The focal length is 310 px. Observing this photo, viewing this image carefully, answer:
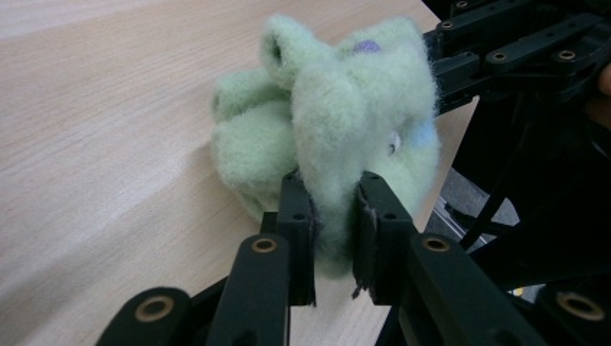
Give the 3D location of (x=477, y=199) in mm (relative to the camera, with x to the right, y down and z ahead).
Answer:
(765, 117, 1384)

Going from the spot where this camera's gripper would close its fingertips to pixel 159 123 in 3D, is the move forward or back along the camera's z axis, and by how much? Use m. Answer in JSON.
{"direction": "forward", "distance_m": 0.018}

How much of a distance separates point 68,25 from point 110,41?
16 mm

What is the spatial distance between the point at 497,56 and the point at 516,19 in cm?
5.5

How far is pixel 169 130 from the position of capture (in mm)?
133

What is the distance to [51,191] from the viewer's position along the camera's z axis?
0.337ft

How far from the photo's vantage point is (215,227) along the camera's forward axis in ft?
0.408

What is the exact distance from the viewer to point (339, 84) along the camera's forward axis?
0.072 meters

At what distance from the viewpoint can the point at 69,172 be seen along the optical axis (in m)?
0.108

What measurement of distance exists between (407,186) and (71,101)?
12.8 cm

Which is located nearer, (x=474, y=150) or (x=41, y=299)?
(x=41, y=299)

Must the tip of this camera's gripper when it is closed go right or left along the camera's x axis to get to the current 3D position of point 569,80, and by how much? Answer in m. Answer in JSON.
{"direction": "right", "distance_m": 0.092}

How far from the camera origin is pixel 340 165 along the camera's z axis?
0.255 ft

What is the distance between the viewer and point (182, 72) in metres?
0.150

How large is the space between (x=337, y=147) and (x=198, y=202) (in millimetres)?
75

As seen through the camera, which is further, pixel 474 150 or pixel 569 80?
pixel 474 150

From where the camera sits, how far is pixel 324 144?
72mm

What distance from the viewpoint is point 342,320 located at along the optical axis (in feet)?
0.438

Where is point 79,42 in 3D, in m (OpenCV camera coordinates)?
(-0.095, -0.055, 0.131)

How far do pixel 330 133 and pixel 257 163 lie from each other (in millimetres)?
26

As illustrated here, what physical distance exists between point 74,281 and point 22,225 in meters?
0.023

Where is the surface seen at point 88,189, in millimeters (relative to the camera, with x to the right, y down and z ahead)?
(-76, 6, 108)

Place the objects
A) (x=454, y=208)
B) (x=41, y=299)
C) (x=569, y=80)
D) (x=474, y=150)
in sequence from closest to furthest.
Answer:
(x=41, y=299) → (x=569, y=80) → (x=474, y=150) → (x=454, y=208)

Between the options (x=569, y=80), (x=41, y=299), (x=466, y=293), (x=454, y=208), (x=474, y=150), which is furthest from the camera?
(x=454, y=208)

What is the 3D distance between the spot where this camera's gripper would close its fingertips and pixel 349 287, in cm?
5.4

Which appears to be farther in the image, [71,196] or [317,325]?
[317,325]

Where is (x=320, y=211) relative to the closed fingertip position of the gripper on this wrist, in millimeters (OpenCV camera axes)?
(-6, 2, -33)
